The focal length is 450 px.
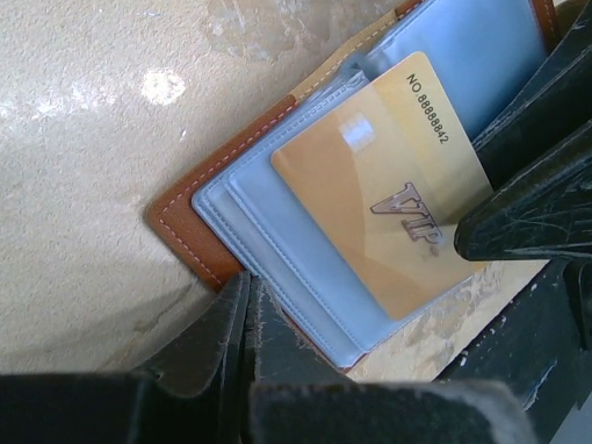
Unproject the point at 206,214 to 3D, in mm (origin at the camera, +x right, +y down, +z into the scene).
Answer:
(-27, -2, 134)

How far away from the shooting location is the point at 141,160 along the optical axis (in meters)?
0.130

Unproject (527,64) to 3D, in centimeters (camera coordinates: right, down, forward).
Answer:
(8.0, -5.4, 15.7)

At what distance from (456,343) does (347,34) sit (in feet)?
0.555

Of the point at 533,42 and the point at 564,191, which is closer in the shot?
the point at 564,191

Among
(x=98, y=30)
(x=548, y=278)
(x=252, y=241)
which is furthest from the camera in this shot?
(x=548, y=278)

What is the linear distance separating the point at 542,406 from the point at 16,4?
35.4 cm

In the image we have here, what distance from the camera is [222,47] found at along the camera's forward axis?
14.5 cm

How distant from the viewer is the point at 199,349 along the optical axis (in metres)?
0.086

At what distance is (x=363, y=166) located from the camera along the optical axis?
13.8 cm

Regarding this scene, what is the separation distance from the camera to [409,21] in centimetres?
13.7

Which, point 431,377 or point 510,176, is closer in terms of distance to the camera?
point 510,176

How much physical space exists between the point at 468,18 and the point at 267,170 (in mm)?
80

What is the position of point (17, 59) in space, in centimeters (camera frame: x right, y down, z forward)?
(-6.9, -4.0, 10.8)

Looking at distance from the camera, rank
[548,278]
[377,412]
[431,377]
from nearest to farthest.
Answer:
[377,412], [431,377], [548,278]

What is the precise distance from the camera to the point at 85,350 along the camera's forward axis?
12.3cm

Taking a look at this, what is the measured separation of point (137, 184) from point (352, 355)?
9.8cm

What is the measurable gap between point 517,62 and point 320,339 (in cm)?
11.8

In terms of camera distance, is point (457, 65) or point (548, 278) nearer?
point (457, 65)

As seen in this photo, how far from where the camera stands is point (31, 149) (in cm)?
11.1

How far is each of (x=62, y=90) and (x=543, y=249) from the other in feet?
0.467

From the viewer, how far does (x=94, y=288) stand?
0.405 ft

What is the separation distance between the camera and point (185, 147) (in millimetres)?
139
